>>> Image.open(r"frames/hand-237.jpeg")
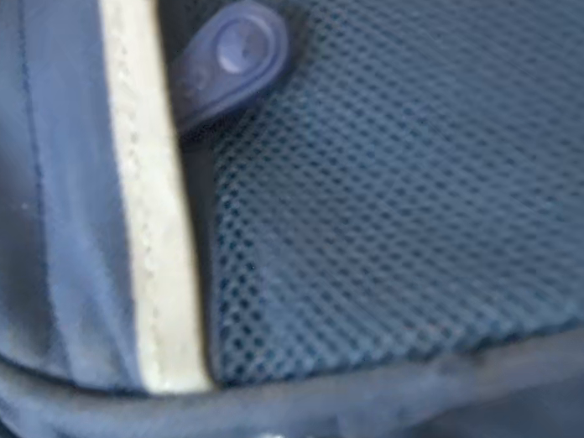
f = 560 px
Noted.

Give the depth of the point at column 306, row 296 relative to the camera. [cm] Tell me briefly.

6.8 centimetres.

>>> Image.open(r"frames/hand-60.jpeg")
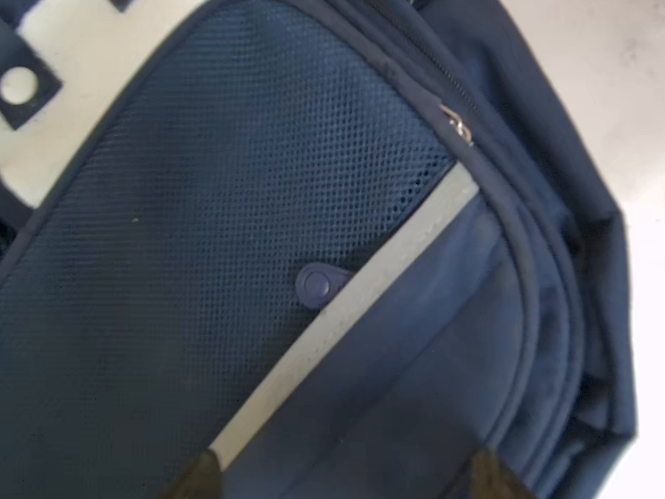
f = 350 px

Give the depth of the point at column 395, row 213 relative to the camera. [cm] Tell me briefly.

I'd estimate 10.4 centimetres.

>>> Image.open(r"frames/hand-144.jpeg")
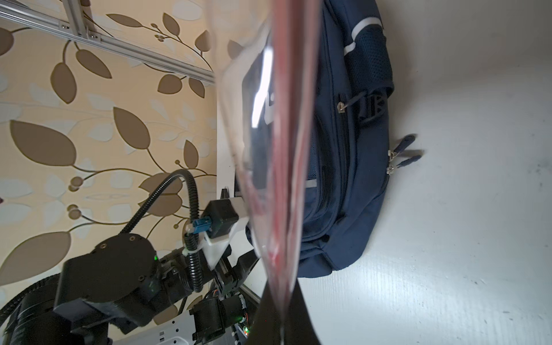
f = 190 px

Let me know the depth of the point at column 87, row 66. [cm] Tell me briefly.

About 62.4 centimetres from the camera.

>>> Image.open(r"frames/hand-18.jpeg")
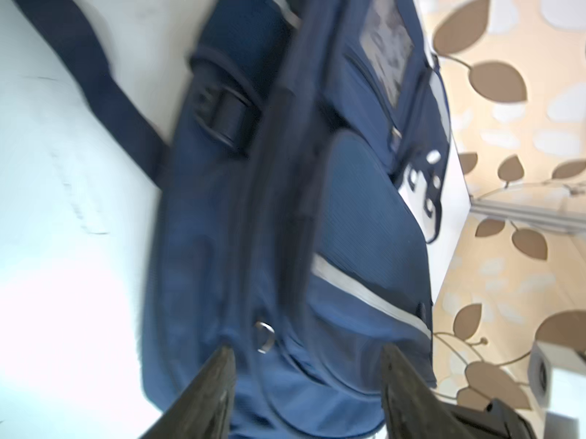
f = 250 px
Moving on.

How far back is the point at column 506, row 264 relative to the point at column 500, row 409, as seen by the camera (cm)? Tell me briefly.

I'd say 45.9 centimetres.

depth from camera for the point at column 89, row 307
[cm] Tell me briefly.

Somewhere near 18.1 centimetres.

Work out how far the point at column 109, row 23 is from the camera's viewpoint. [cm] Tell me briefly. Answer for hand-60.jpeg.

It's about 15.2 centimetres away.

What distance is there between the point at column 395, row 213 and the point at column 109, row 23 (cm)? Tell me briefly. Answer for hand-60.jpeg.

I get 14.0 centimetres.

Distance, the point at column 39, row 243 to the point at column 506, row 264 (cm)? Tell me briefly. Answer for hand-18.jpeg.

Straight line: 91.3 centimetres.

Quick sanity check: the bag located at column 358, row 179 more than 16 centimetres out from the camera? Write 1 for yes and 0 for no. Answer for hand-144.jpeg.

1

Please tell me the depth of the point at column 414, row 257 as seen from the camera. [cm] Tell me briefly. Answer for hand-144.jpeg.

Maybe 23.9 centimetres.

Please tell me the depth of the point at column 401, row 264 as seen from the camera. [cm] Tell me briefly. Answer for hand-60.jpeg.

About 10.1 centimetres from the camera.

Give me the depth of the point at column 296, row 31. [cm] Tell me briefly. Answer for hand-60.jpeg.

I'd estimate 11.8 centimetres.

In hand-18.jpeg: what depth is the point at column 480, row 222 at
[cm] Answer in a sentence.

The camera is 73.5 centimetres from the point at column 480, row 222.

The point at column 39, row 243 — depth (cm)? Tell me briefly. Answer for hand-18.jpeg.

I'd estimate 16.0 centimetres.

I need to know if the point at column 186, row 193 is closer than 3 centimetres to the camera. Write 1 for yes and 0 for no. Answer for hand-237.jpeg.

0

